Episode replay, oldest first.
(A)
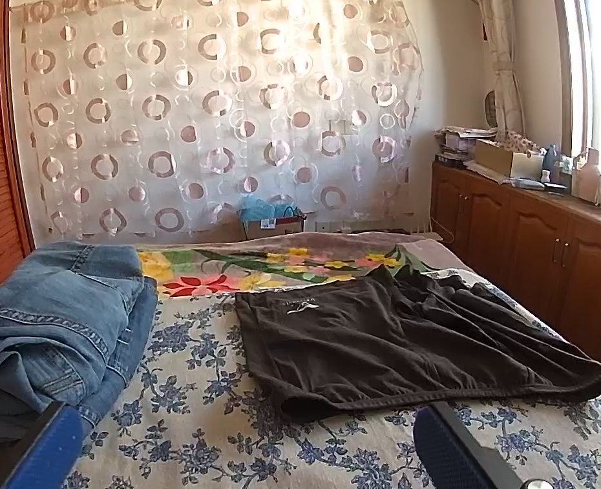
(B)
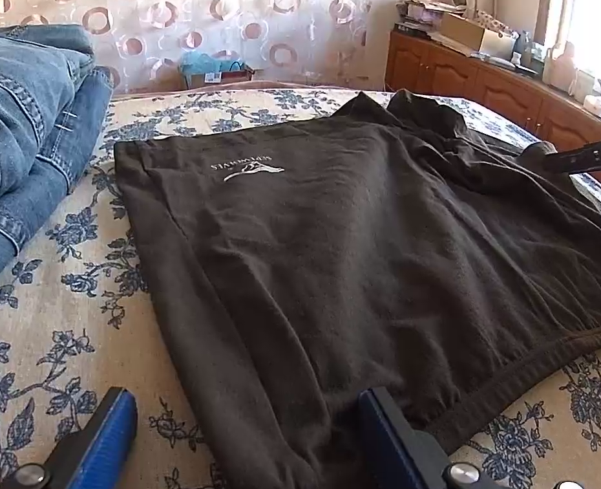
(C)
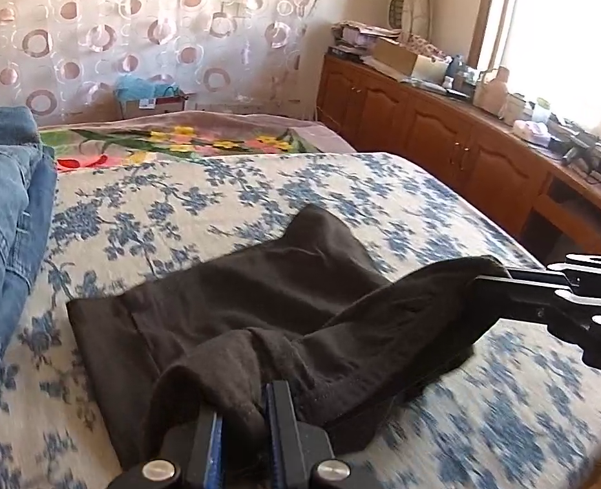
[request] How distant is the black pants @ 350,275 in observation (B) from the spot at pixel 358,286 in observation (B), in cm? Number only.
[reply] 0.6
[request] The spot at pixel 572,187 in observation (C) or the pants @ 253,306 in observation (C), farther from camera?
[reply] spot at pixel 572,187 in observation (C)
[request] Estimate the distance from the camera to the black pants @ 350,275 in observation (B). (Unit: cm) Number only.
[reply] 16.4
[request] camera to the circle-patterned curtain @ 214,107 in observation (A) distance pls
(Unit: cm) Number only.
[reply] 202.4
